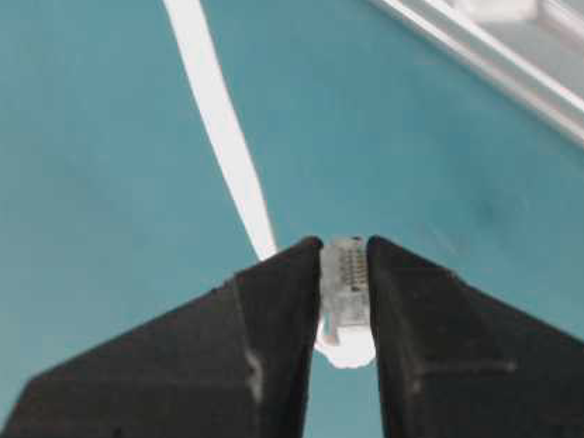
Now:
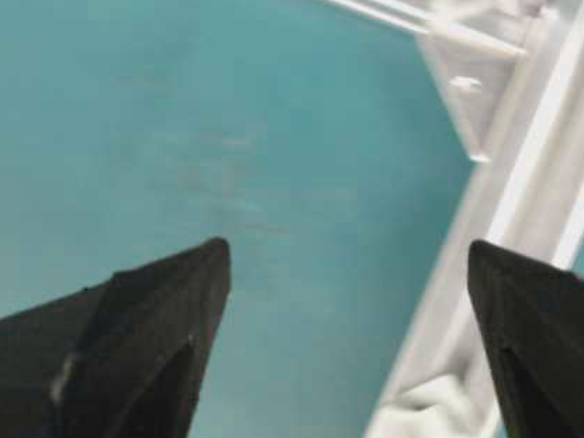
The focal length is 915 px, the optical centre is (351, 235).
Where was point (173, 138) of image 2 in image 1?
hidden
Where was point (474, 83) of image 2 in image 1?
out of view
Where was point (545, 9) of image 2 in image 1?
out of view
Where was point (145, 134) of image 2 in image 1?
hidden
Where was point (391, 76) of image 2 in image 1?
out of view
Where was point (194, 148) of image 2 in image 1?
hidden
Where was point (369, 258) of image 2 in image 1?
out of view
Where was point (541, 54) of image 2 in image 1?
out of view
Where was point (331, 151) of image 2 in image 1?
out of view
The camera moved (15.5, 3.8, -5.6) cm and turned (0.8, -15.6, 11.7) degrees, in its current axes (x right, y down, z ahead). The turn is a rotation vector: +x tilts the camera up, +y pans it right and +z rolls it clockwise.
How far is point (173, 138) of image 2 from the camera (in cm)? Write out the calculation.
In image 1: hidden, so can't triangulate
Depth ≈ 29.6 cm
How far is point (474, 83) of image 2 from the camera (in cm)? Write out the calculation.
In image 1: out of view, so can't triangulate
Depth ≈ 24.7 cm
